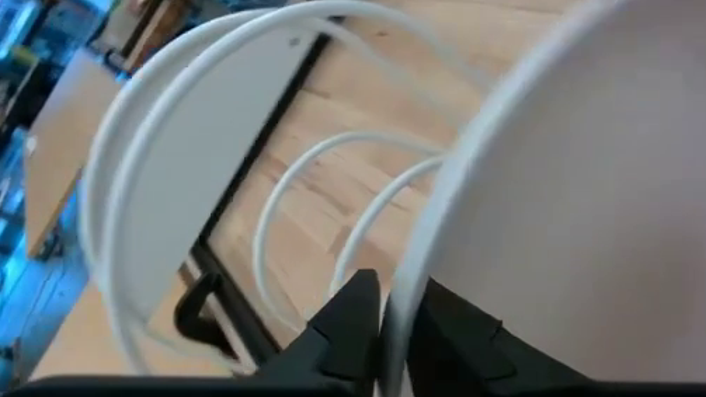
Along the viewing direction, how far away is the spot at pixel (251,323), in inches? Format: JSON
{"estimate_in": 17.2}
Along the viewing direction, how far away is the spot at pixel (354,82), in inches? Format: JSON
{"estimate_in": 20.1}
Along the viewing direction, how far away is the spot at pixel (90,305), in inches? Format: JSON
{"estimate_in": 32.8}
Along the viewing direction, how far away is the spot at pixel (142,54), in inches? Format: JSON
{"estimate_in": 69.5}
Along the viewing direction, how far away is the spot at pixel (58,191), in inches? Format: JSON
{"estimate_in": 72.2}
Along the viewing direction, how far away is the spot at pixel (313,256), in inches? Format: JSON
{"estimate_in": 17.0}
